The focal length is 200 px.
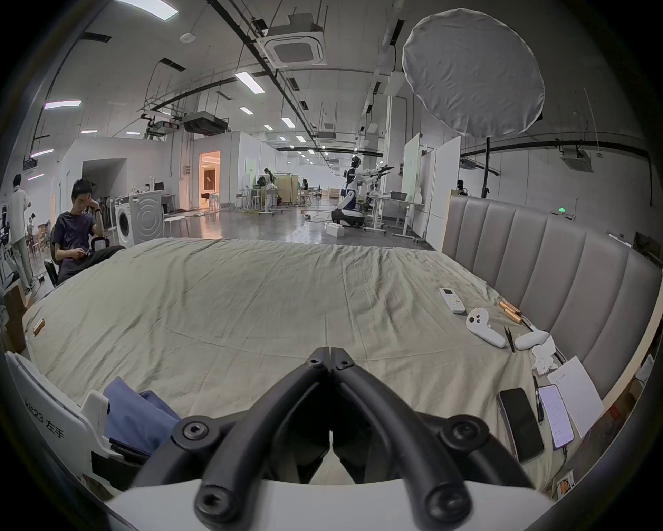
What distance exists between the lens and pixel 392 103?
442.1cm

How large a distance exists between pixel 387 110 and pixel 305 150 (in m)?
3.25

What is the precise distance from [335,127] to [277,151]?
2419 millimetres

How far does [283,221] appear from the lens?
4.51 meters

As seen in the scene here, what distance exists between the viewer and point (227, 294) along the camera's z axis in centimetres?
50.4

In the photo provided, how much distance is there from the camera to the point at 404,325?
43.9 centimetres

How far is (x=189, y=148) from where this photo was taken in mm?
5239

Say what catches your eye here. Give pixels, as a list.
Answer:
- padded grey headboard (559,265)

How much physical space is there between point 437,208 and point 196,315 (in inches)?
130.62

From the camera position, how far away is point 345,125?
627.2 centimetres

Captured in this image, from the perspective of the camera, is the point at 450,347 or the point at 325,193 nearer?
the point at 450,347

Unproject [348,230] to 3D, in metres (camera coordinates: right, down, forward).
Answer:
(0.334, -0.694, 3.807)

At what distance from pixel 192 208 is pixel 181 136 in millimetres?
2873

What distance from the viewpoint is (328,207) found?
20.212 ft

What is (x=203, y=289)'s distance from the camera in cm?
50.5

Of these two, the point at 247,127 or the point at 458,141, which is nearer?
the point at 458,141

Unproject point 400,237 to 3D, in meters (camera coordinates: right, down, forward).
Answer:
(1.341, -0.556, 3.673)

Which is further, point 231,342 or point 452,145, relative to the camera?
point 452,145
